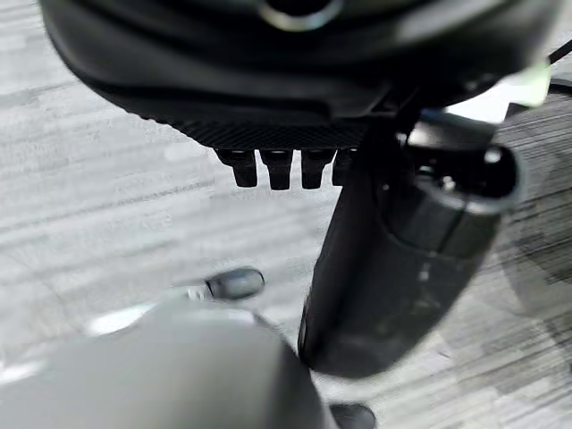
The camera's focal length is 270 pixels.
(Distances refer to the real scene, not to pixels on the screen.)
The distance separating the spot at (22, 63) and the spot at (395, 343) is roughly 93.7 cm.
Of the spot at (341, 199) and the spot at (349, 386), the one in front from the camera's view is the spot at (341, 199).
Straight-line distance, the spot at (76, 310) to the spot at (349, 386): 58.3 cm.
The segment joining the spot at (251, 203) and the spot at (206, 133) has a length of 54.2 cm.
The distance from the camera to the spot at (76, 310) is 54.7 cm.
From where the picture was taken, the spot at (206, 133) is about 7.8 cm away.
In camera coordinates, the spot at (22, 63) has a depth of 60.4 cm.
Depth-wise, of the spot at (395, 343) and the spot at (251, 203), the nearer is the spot at (395, 343).
